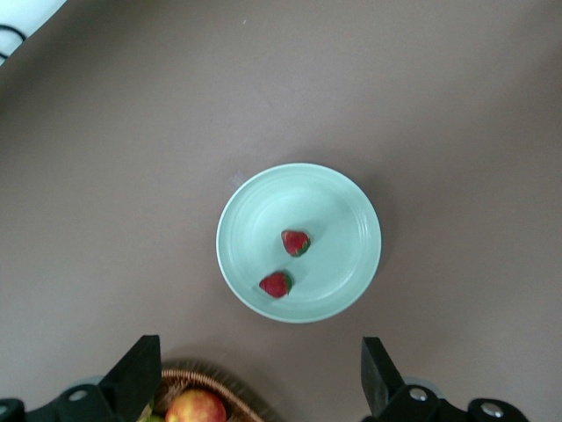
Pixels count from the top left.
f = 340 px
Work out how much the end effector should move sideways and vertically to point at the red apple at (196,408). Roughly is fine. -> 10 centimetres to the left, 20 centimetres down
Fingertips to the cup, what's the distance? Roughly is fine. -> not visible
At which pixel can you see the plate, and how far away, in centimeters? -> (342,212), 42 centimetres
